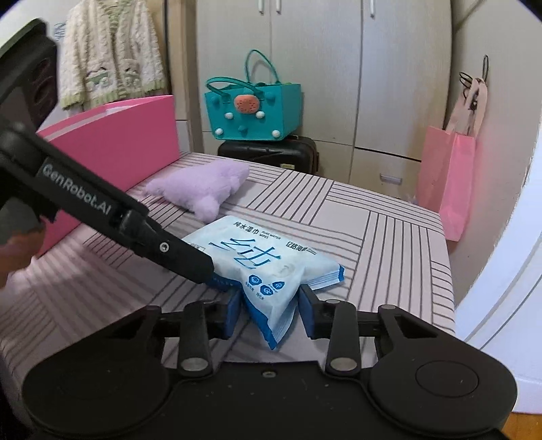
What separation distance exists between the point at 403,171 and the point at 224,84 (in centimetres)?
83.5

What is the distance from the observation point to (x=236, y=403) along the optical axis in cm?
4.4

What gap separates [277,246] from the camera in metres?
0.17

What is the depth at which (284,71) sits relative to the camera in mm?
838

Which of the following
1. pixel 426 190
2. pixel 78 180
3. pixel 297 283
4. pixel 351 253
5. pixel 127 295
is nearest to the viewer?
pixel 78 180

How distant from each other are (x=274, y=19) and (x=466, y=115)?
2.514ft

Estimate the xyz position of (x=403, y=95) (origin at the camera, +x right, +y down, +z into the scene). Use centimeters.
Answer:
(50.1, -52.1, 73.4)

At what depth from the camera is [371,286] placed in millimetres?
181

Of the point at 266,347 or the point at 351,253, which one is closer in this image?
the point at 266,347

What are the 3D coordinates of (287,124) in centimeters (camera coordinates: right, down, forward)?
(6.6, -38.9, 82.1)

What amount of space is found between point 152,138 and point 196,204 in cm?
17.4

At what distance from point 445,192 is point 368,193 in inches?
12.81

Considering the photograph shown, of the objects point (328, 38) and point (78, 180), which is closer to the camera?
point (78, 180)

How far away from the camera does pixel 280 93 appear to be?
0.73m

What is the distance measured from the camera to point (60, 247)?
0.21 meters

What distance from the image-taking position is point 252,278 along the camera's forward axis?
14.0 centimetres

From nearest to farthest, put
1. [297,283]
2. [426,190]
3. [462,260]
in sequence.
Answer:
[297,283]
[462,260]
[426,190]

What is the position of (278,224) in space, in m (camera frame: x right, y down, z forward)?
(0.010, -0.011, 0.247)

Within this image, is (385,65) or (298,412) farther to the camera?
(385,65)

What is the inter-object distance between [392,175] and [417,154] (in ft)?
0.48

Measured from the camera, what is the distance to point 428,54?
595mm

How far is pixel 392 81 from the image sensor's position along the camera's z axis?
0.72 metres

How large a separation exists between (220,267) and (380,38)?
978mm
